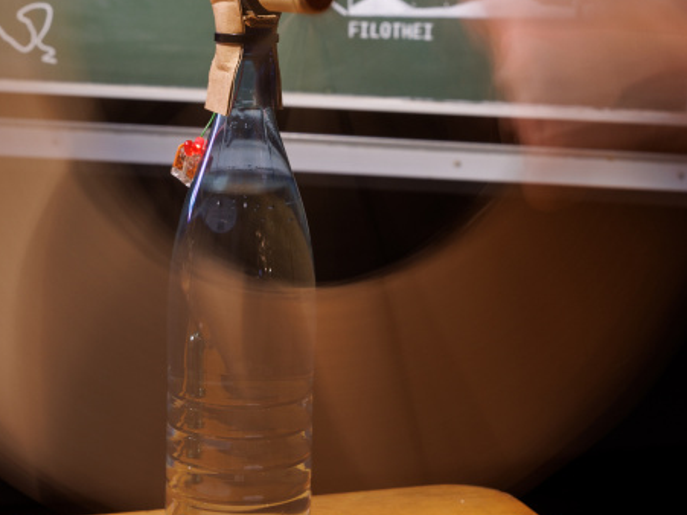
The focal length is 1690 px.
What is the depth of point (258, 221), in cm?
112.9
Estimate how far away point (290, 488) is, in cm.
114.9
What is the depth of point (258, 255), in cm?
113.2
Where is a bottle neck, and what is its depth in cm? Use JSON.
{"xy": [258, 72], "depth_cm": 108.8}
